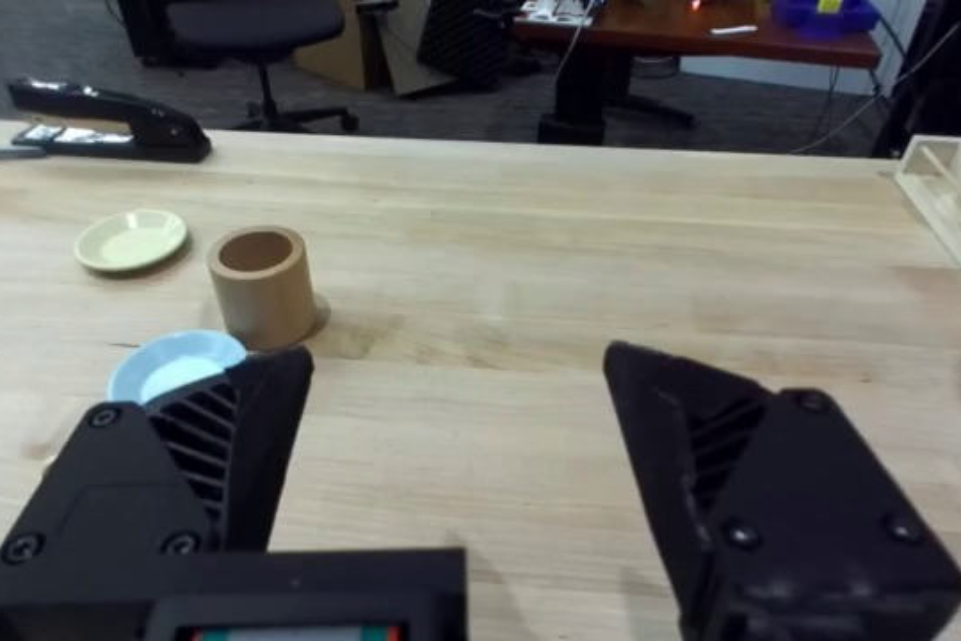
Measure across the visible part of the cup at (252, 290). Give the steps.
Physical size ≈ 5.6 cm
Edge pixels: (218, 300), (309, 275)
Apparent size = √((309 − 218)² + (300 − 275)²) = 94 px
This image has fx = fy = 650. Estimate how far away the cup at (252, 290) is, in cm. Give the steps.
Distance = focal length × physical size ÷ apparent size = 650 × 5.6 ÷ 94 = 38.7 cm
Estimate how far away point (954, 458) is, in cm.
35.5
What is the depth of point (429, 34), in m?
2.886
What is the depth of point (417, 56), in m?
2.934
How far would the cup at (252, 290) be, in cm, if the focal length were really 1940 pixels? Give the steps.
Distance = focal length × physical size ÷ apparent size = 1940 × 5.6 ÷ 94 = 115.6 cm
